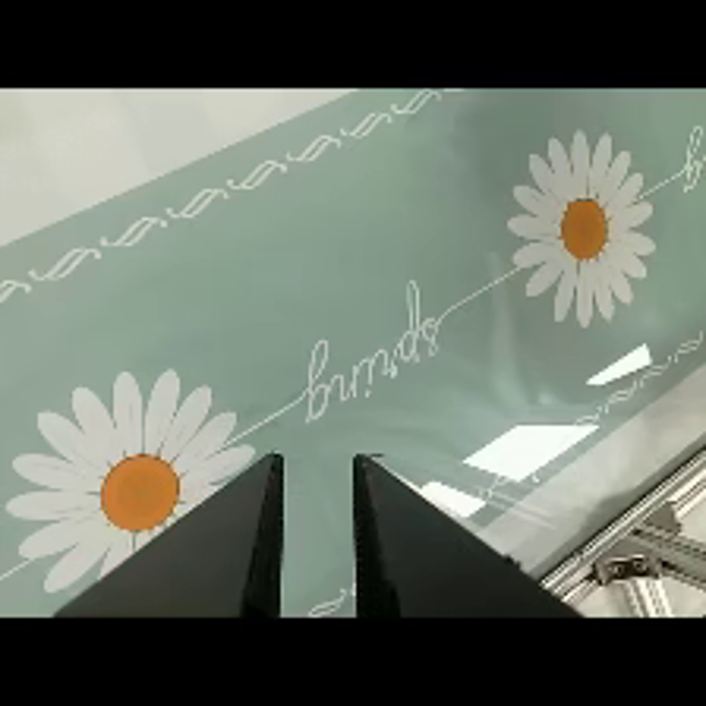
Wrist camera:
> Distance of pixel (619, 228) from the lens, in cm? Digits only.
49.1
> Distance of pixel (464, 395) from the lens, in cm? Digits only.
45.1
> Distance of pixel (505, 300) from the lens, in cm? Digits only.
45.7
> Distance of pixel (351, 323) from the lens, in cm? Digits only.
41.4
